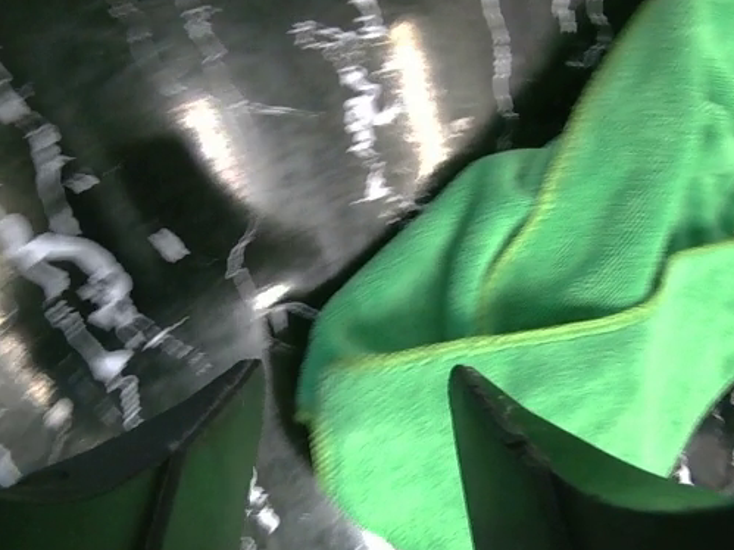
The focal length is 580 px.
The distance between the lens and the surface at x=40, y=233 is 15.0 centimeters.
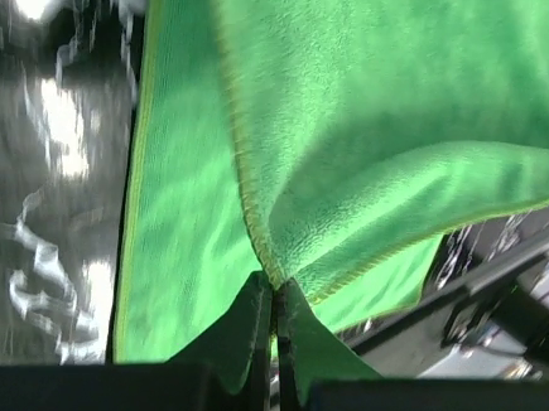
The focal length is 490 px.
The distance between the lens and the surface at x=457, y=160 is 26.5 centimeters.
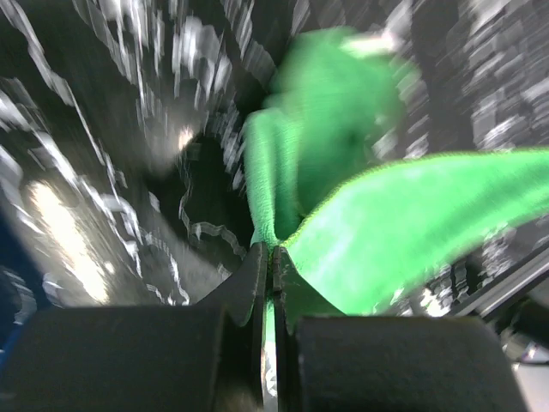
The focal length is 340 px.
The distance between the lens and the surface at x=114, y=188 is 23.2 centimeters.
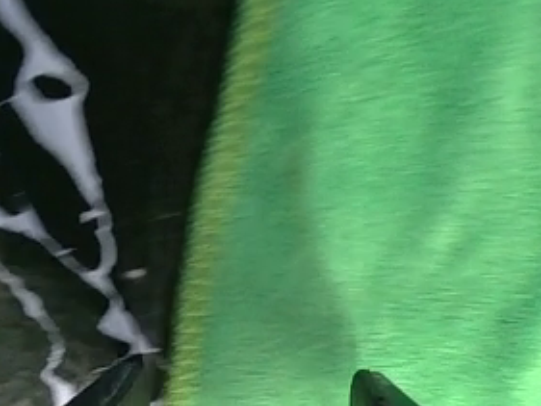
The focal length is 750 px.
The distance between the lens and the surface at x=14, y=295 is 13.8 centimeters.
